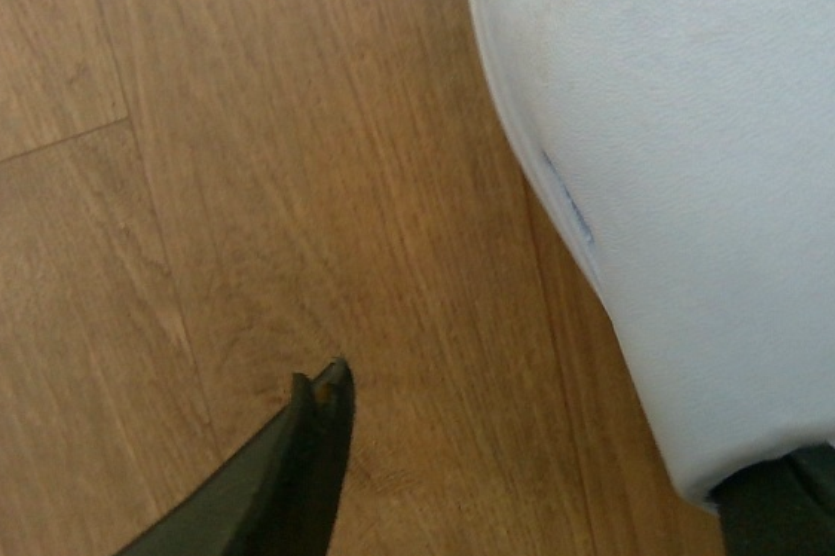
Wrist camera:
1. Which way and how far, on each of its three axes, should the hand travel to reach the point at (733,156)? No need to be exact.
Right 0.02 m, then up 0.04 m, then back 0.01 m.
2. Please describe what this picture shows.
The picture shows a close view of a white object with a slightly textured surface and a small dark bluish mark near its edge, above brown wood-grained planks, with dark gripper fingers at the bottom.
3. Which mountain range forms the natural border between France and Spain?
The Pyrenees
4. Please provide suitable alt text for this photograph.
A white, lightly textured item beside dark gripper fingers over a wood-grained surface.
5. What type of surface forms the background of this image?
Brown wood-grained planks
